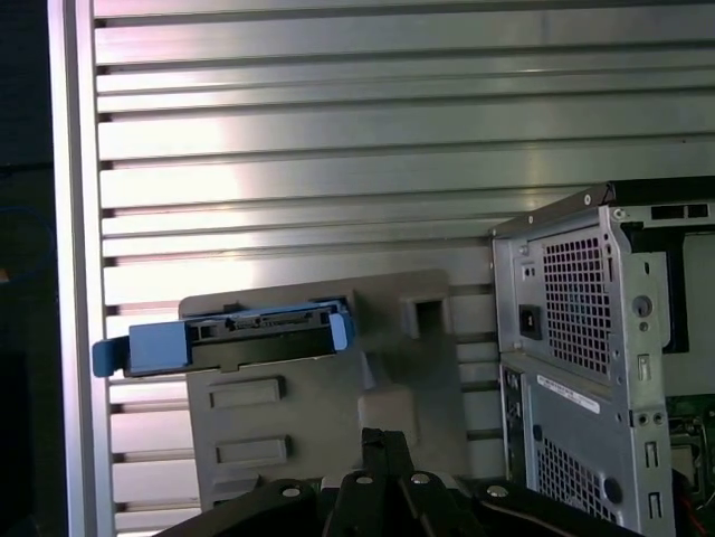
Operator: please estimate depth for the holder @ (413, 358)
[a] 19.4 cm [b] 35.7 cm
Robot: b
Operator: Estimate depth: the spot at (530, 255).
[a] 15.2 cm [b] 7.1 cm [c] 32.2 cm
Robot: c
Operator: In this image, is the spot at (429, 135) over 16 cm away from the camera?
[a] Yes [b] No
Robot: a
